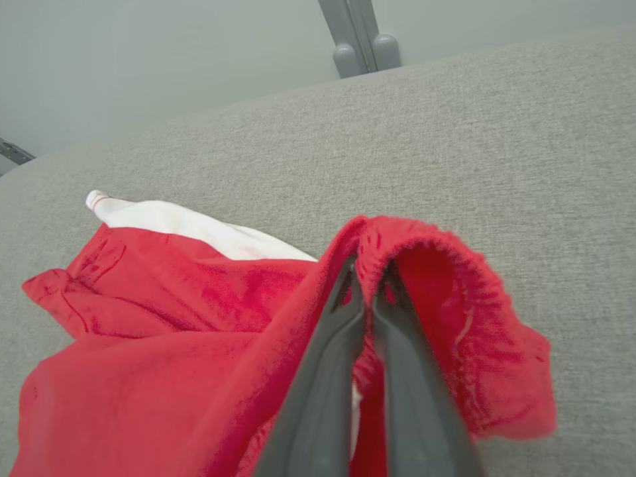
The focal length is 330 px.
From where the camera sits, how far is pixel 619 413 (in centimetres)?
10.8

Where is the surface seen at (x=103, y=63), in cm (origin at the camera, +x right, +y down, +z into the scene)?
(-40.6, -33.4, 65.2)

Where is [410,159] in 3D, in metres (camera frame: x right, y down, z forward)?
(0.059, -0.050, 0.201)

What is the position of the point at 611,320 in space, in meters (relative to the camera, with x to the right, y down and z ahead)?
(0.123, 0.035, 0.121)

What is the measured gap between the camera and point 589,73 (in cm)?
18.4

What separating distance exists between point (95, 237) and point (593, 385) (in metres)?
0.339

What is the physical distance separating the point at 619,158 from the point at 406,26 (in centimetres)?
43.1

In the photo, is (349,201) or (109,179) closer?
(349,201)

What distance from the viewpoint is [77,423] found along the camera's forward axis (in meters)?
0.176

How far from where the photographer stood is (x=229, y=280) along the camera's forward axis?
19.1 centimetres

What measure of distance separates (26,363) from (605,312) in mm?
362

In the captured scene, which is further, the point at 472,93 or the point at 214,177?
the point at 214,177

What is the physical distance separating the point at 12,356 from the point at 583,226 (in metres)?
0.390

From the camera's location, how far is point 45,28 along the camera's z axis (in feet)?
1.984

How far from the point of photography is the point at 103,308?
216 mm

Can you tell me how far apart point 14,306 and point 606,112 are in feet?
1.497

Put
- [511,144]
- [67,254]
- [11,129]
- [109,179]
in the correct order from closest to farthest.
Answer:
[511,144] < [67,254] < [109,179] < [11,129]

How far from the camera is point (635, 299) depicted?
121 millimetres

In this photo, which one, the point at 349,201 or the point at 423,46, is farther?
the point at 423,46

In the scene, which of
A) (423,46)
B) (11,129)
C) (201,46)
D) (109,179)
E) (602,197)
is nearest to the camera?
(602,197)

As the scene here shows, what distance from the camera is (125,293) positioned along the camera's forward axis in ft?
0.748

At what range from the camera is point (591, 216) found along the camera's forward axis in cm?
14.3

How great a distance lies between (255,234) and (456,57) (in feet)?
0.674
